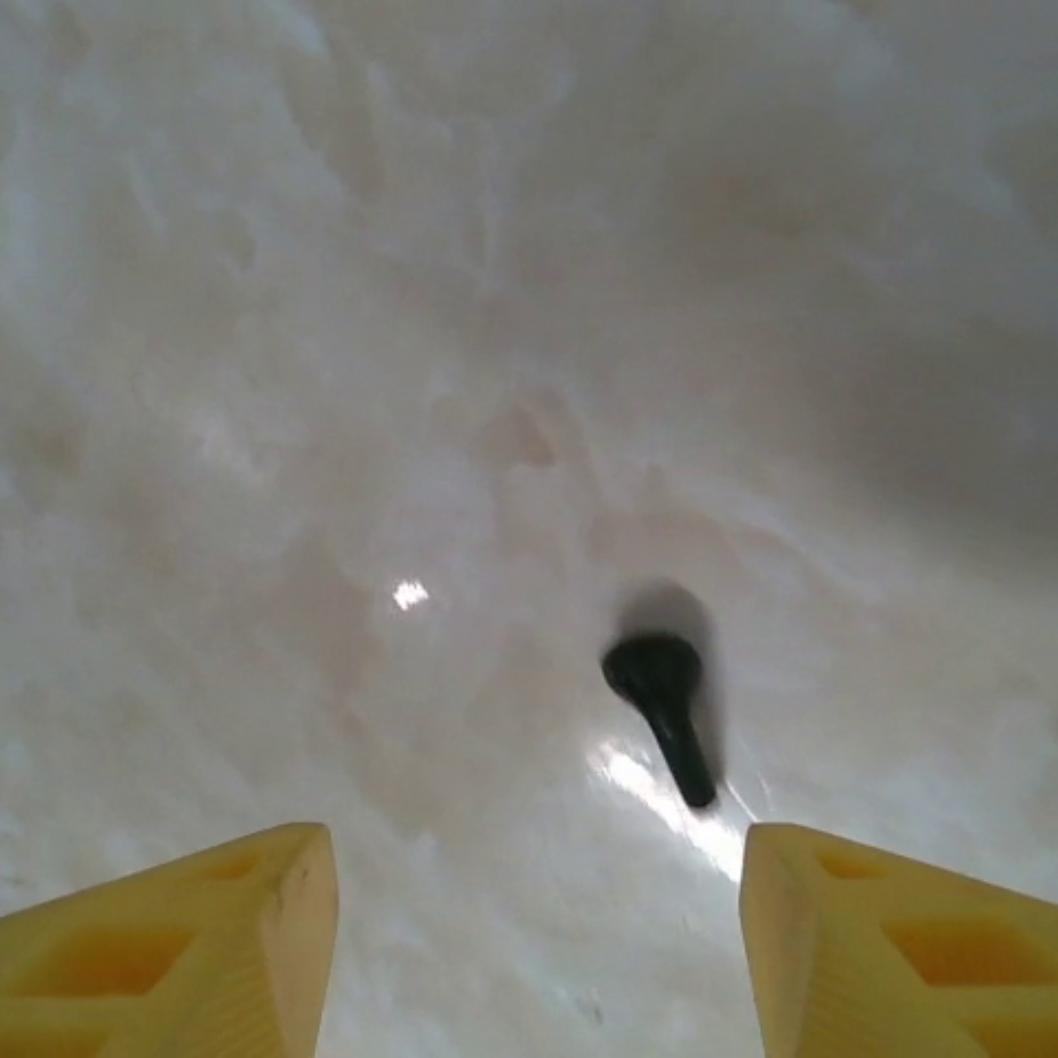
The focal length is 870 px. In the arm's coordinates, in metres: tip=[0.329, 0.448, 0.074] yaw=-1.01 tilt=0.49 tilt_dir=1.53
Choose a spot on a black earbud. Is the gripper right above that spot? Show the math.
Black earbud: pixel (664, 710)
Going straight down, the gripper lands at: (662, 706)
Gap right in the picture ≈ 0.001 m
Gap up in the picture ≈ -0.001 m
Picture right, in the arm's axes = (cos(yaw), sin(yaw)) = (cos(-1.01), sin(-1.01)) = (0.532, -0.847)
Picture up, in the arm's axes = (-sin(yaw), cos(yaw)) = (0.847, 0.532)
Move = gap right × picture right + gap up × picture up = 0.001 × (0.532, -0.847) + (-0.001) × (0.847, 0.532) = (0.000, -0.001) m
Target = tip + move = (0.329, 0.448) + (0.000, -0.001) = (0.329, 0.447) m
Distance to move = √(0.000² + (-0.001)²) = 0.001 m
Lined up (within 0.02 m)? 0.001 < 0.02, so yes
